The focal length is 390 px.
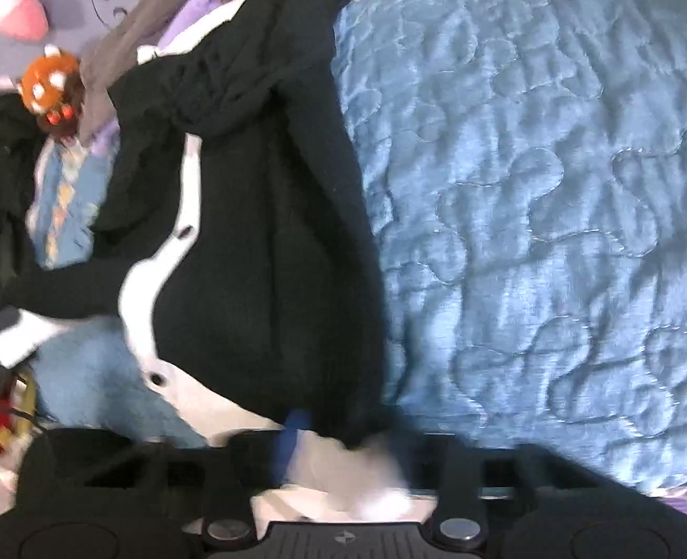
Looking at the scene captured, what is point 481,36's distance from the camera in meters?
0.155

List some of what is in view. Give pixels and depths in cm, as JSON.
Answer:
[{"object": "quilt", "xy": [581, 219], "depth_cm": 11.8}]

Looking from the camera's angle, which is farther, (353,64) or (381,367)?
(353,64)

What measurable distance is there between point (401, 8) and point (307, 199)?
136 mm

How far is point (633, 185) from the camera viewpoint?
0.354ft

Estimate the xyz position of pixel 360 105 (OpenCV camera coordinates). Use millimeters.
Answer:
(8, -90, 188)

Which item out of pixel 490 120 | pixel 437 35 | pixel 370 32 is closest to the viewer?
pixel 490 120

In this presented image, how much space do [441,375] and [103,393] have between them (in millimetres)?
366

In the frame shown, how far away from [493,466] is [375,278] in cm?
9.0

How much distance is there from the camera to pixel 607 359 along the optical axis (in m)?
0.106

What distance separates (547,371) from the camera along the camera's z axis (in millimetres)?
118

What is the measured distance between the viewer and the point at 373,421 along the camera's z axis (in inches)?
5.28

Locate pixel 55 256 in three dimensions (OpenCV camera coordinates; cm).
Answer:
(-54.0, -5.9, 59.0)

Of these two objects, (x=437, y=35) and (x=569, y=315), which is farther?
(x=437, y=35)

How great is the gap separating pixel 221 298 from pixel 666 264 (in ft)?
0.654

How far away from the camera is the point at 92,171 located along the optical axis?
1.953 feet

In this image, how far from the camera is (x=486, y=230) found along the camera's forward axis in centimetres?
13.9

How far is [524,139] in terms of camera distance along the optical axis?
0.443 feet
